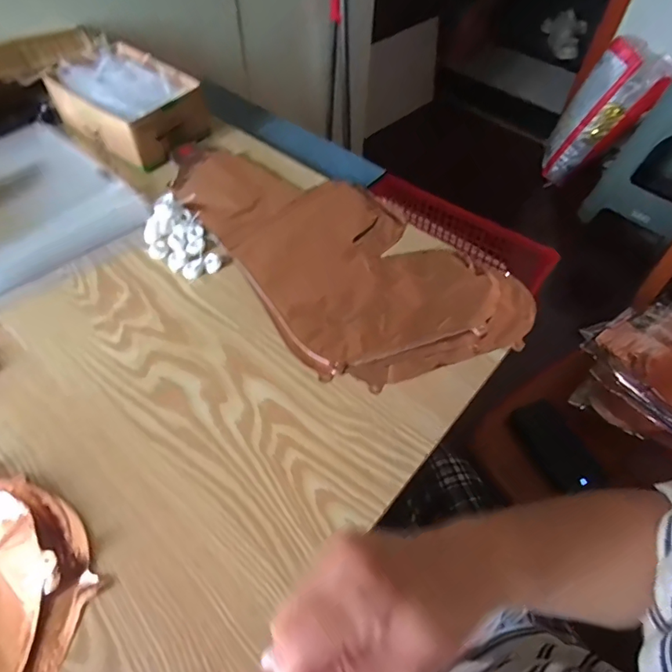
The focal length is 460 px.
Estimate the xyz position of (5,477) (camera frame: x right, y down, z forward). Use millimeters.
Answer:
(-272, 116, 380)

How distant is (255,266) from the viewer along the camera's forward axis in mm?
516

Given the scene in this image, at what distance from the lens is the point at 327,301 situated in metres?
0.483

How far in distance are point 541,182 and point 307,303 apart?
184.9cm

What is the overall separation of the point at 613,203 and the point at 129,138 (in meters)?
1.775

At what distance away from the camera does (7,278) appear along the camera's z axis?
0.509m

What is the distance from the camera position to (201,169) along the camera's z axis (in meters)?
0.598

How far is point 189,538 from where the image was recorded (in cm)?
35.7

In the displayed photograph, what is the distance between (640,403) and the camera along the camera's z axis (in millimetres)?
704

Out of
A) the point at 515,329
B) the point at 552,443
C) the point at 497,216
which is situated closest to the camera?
the point at 515,329

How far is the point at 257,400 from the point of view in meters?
0.428

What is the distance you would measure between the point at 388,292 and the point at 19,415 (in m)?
0.371

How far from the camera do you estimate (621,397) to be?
2.357 ft

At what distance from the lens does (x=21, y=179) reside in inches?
23.15

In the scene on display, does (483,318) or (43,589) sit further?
(483,318)

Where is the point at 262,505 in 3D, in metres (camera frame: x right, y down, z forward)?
(-0.059, 0.136, 0.371)

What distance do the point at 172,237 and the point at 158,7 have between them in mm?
712

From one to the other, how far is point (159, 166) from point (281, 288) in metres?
0.286

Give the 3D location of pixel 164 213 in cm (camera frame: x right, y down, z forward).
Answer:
(-20.5, -14.6, 55.1)

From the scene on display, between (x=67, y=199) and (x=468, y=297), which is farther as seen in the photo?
(x=67, y=199)

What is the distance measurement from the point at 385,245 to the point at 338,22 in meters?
0.868

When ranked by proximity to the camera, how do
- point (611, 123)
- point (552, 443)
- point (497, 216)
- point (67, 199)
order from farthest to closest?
1. point (497, 216)
2. point (611, 123)
3. point (552, 443)
4. point (67, 199)
